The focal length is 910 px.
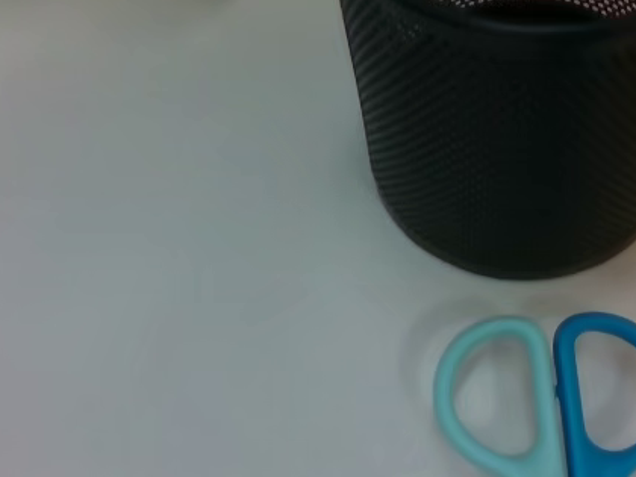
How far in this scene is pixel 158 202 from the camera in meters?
0.249

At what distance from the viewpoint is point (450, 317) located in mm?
224

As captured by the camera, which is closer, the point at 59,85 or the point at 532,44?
the point at 532,44

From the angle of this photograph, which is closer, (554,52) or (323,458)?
(554,52)

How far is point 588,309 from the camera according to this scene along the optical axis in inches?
8.66

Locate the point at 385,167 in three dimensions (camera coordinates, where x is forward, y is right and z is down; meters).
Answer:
(0.214, 0.016, -0.017)

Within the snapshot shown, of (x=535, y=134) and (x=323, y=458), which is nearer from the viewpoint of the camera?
(x=535, y=134)

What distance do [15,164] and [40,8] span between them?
53 mm

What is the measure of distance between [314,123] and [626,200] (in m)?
0.091

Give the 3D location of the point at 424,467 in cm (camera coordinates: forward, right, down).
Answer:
(21.0, 2.5, 5.3)

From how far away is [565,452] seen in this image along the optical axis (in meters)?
0.205

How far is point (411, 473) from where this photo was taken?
0.689 feet

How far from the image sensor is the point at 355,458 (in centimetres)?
21.3

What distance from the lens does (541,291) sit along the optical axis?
0.224 m

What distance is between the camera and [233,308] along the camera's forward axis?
0.233 m

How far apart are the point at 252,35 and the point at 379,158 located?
0.072m

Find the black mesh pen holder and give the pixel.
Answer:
(538, 85)

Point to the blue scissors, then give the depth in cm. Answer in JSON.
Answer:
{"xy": [561, 417], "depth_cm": 20.8}

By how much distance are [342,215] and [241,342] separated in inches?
1.66
